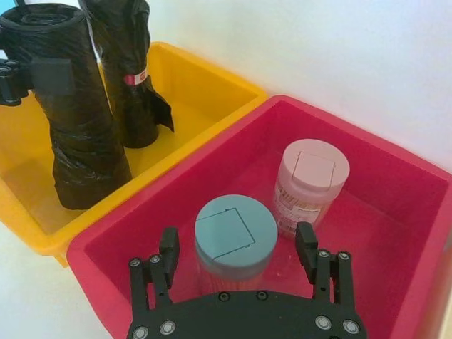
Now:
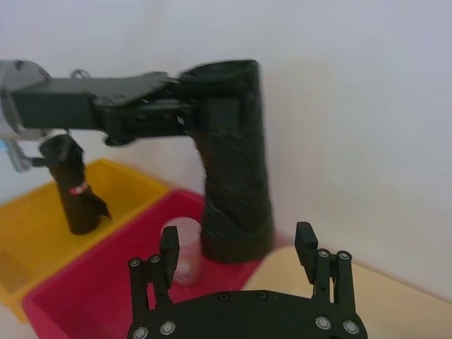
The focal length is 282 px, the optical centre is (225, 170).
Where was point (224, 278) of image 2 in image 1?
[354, 236]
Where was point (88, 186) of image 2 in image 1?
[147, 76]
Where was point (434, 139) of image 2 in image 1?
out of view
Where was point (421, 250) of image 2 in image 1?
out of view
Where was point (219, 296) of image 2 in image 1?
on the gripper
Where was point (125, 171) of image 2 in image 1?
[196, 62]
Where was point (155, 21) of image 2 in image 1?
out of view
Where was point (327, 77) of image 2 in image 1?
out of view
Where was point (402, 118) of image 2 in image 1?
out of view
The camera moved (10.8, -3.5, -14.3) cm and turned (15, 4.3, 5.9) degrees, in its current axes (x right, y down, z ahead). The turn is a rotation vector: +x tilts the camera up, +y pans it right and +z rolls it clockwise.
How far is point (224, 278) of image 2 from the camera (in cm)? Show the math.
In image 1: (354, 236)
Lens distortion: small
Without the rotation = (354, 236) rotated by (-15, -4.3, -5.9) degrees = (350, 303)
Disparity in x = 350 − 224 = 126 px
Pixels from centre = 350 − 225 = 125 px
Depth = (focal length × move right − pixels from centre × move ahead) / disparity = (282 × 10.8 − 125 × (-14.3)) / 126 = (3045.6 − (-1787.5)) / 126 = 4833.1 / 126 = 38.4 cm
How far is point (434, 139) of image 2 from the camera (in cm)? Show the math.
In image 1: out of view, so can't triangulate
Depth by eye ≈ 23.0 cm
